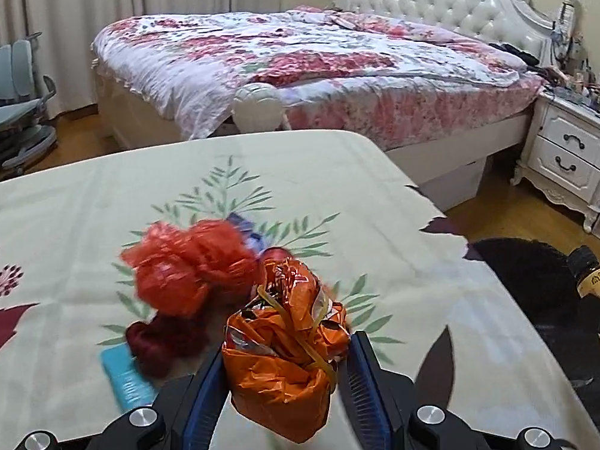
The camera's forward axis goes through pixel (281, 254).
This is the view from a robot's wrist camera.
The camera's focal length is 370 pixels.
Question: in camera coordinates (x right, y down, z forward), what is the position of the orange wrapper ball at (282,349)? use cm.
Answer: (-0.1, 2.8, 10.8)

